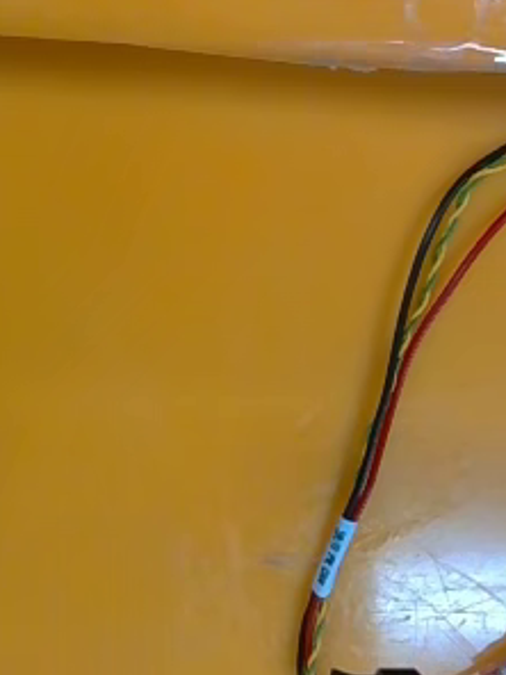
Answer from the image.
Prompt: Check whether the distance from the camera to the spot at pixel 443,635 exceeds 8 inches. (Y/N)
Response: Y.

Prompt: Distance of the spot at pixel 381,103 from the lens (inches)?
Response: 8

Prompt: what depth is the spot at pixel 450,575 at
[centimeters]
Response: 25

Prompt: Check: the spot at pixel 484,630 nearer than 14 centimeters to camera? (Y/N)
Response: N.

